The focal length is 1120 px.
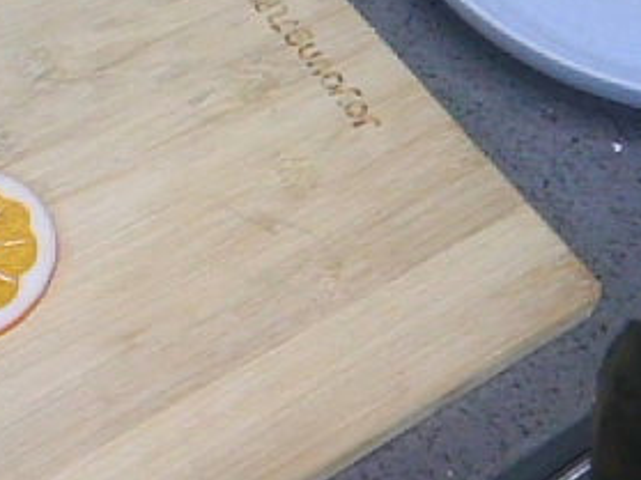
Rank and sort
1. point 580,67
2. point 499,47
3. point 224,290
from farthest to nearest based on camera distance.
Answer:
1. point 499,47
2. point 580,67
3. point 224,290

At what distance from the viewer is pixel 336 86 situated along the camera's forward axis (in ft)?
1.20

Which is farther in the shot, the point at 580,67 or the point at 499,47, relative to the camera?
the point at 499,47

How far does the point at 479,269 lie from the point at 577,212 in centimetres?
4.9

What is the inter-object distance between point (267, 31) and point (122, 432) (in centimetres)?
14.8

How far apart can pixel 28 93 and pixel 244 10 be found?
78mm

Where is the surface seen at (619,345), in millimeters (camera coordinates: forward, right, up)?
(112, 29, -10)

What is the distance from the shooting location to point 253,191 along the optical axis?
1.127ft

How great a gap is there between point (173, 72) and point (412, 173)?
8.5 cm

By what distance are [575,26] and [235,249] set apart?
0.15 m

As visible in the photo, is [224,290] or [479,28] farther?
[479,28]

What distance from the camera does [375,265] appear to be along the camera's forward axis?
334 millimetres

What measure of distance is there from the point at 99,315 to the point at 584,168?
0.17m

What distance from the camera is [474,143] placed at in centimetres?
35.8

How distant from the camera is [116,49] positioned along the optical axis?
0.37 m

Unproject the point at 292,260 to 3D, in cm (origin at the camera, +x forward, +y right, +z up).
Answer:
(33.3, -0.8, -0.6)

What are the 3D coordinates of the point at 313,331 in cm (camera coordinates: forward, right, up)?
(32.2, -0.2, -2.6)

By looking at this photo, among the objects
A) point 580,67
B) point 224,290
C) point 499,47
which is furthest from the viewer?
point 499,47

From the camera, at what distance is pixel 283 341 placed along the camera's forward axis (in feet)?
1.05

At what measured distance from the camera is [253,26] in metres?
0.38

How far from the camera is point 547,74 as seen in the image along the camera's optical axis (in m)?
0.38

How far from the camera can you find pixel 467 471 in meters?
0.32
